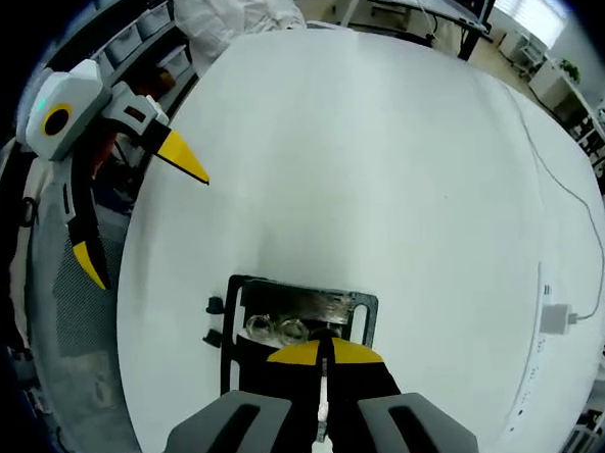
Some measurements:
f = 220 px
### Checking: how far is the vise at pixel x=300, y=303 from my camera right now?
143 mm

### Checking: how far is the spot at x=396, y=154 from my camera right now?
216 mm

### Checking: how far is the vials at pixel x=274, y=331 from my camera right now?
135 mm

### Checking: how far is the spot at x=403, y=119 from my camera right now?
230 mm

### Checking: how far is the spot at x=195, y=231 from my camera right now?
214 mm

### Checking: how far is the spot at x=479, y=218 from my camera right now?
187 mm

